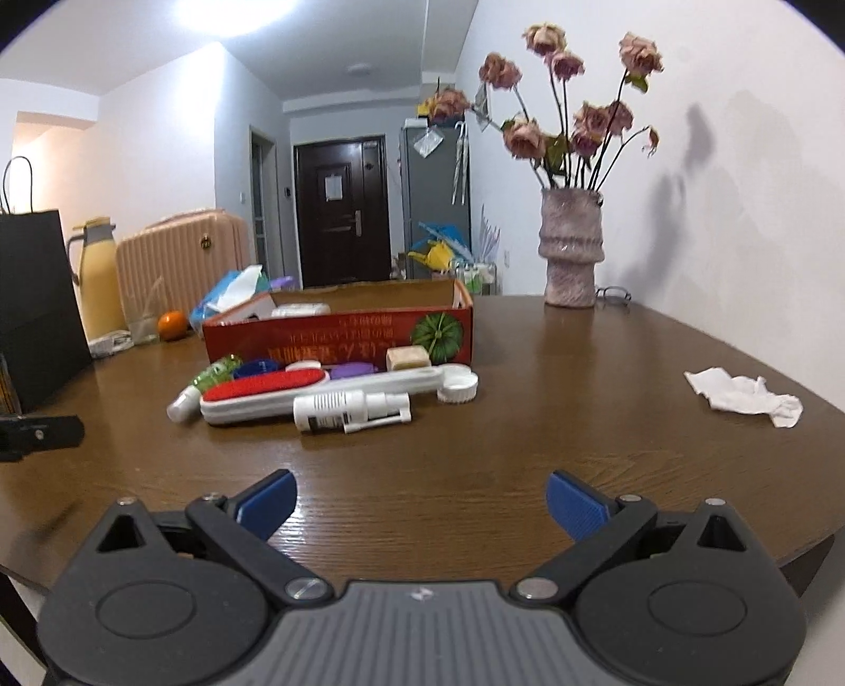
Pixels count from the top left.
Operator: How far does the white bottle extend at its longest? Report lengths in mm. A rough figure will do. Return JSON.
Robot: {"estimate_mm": 97}
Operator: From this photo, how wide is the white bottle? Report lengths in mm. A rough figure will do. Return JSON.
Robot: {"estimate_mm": 34}
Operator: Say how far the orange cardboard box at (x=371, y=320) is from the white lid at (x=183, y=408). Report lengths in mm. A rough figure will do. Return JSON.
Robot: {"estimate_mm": 222}
